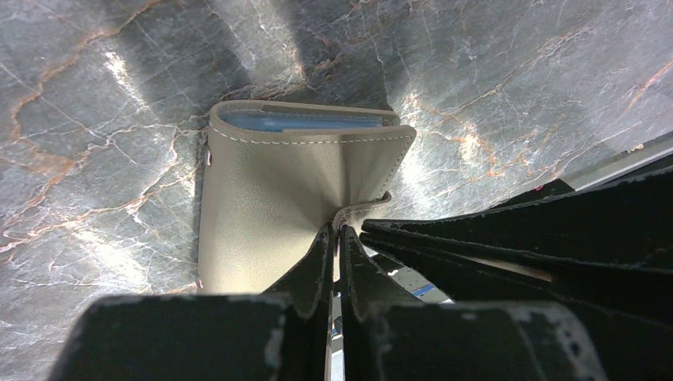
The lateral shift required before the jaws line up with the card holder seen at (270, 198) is 2.3cm to the left.
